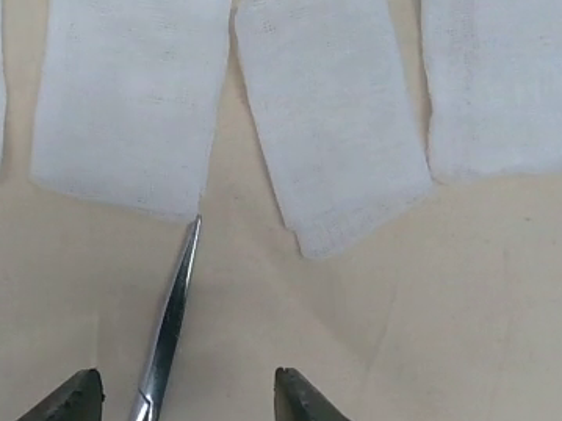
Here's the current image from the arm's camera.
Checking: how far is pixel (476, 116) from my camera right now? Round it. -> 0.19 meters
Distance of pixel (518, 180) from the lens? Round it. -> 0.20 meters
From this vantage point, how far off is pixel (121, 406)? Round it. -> 0.18 meters
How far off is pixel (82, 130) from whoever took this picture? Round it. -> 0.17 meters
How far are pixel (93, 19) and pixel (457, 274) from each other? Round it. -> 0.13 meters
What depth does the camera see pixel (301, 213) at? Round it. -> 0.18 meters
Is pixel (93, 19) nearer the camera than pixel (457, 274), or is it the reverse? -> Pixel (93, 19)
